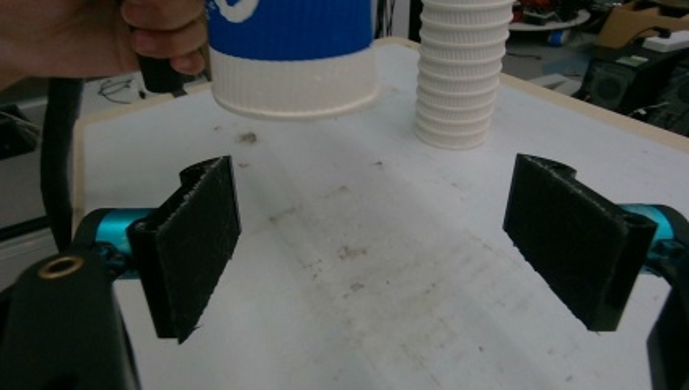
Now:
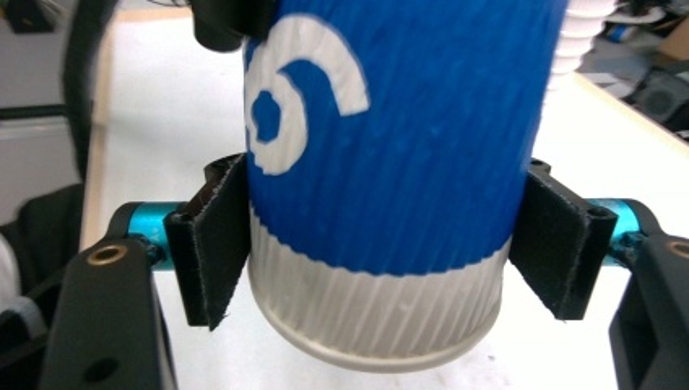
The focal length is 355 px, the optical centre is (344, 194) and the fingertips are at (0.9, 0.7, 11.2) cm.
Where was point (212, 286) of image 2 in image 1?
[180, 298]
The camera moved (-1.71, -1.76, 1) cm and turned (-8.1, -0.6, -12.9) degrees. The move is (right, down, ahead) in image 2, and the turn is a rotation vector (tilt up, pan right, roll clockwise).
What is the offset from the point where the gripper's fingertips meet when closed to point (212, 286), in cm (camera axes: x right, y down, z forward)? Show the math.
Same point in image 1: (180, 298)
Lens distortion: small
Without the rotation = (180, 298) rotated by (8.1, 0.6, 12.9) degrees = (175, 208)
Shift in y = 208 - 286 = -78 px
Pixels from centre = 208 - 194 = 14 px
Depth = (focal length × move down - pixels from centre × move ahead) / shift = (355 × (-1.76) - 14 × 1) / (-78) = (-624.8 - 14) / (-78) = -638.8 / (-78) = 8.2 cm
Right of the camera = (x - centre x) × depth / focal length = (212 - 344) × 8.2 / 355 = -3.0 cm
Down from the camera = (y - centre y) × depth / focal length = (286 - 194) × 8.2 / 355 = 2.1 cm
From the fingertips = (right, down, depth) - fingertips = (-3.0, 2.1, 8.2) - (0.9, 0.7, 11.2) = (-3.9, 1.4, -3.0) cm
Between the fingers? maybe
